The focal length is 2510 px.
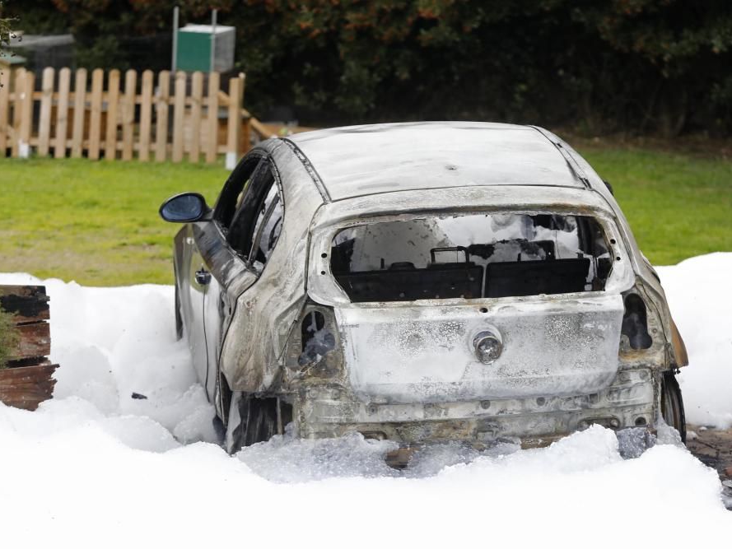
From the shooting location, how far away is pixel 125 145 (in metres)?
34.2

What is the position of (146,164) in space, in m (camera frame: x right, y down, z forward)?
(-2.95, -1.48, 33.79)

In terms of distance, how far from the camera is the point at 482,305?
9601 millimetres

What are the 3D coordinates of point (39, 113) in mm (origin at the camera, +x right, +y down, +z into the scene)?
(-4532, -2232, 34913)

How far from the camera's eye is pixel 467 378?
958cm

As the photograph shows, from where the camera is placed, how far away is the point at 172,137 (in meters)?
35.3

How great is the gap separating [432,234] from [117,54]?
30096 millimetres

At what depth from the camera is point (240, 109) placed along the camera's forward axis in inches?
1301

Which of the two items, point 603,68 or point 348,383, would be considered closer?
point 348,383

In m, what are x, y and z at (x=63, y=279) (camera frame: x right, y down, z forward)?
(-2.44, 0.04, 20.27)

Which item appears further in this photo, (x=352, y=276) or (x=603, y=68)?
(x=603, y=68)

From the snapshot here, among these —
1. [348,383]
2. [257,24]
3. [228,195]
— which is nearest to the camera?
[348,383]

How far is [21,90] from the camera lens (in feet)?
110

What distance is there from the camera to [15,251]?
22411 millimetres

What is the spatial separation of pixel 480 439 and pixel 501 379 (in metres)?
0.34

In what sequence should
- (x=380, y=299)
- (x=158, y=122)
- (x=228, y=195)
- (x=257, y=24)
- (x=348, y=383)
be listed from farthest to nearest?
(x=257, y=24), (x=158, y=122), (x=228, y=195), (x=380, y=299), (x=348, y=383)

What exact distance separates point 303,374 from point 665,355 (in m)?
1.52

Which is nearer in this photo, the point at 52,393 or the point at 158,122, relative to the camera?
the point at 52,393

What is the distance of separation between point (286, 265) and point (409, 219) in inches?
22.9

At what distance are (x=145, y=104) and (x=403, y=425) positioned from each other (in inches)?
949

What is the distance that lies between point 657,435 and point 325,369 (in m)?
1.46

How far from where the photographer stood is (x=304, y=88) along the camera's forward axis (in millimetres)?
44158

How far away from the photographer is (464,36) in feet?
137
